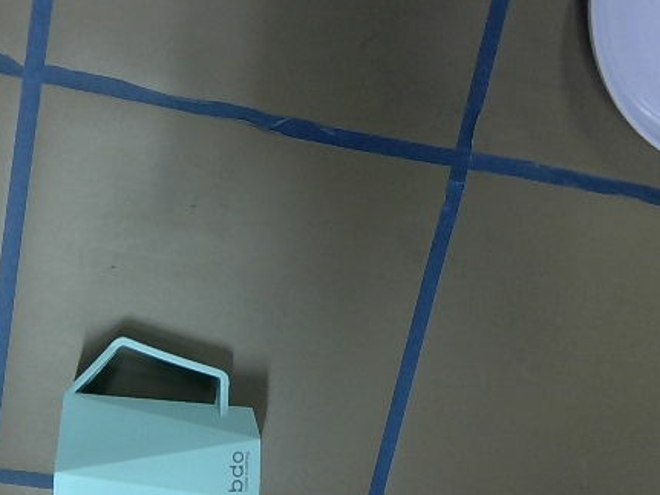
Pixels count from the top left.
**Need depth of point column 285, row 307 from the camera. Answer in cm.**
42.2cm.

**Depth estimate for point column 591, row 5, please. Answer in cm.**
38.9cm.

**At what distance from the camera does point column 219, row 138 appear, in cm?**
39.3cm.

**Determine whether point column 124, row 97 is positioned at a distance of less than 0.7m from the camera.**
Yes.

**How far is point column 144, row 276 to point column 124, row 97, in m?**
0.101m.

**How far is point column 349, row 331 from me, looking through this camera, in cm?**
43.3cm.

